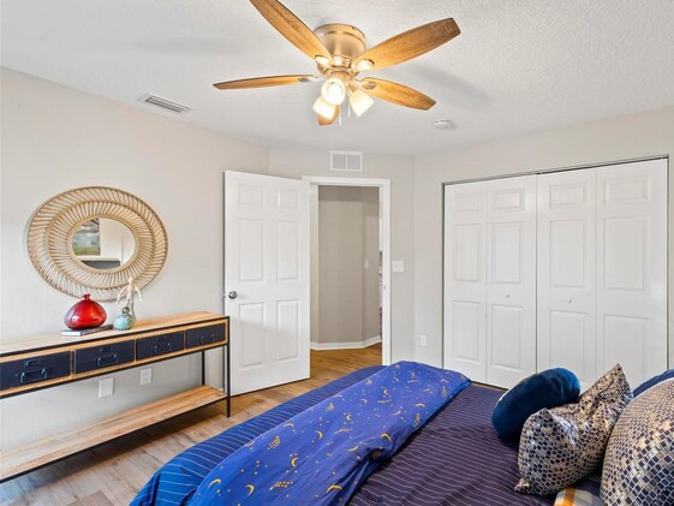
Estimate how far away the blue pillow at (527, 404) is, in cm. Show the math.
Edges: (494, 428), (574, 373)
Physical size ≈ 36.6 cm
Apparent size = √((574 − 494)² + (428 − 373)²) = 97 px
Focal length ≈ 370 px
Depth = focal length × physical size / apparent size = 370 × 36.6 / 97 = 139.6 cm
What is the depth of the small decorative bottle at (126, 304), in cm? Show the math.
Edges: (132, 277), (120, 331)
Physical size ≈ 36.2 cm
Apparent size = √((132 − 120)² + (331 − 277)²) = 55 px
Depth = focal length × physical size / apparent size = 370 × 36.2 / 55 = 243.5 cm
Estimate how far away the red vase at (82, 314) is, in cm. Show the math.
Edges: (64, 317), (106, 317)
Physical size ≈ 26.7 cm
Apparent size = 106 − 64 = 42 px
Depth = focal length × physical size / apparent size = 370 × 26.7 / 42 = 235.2 cm
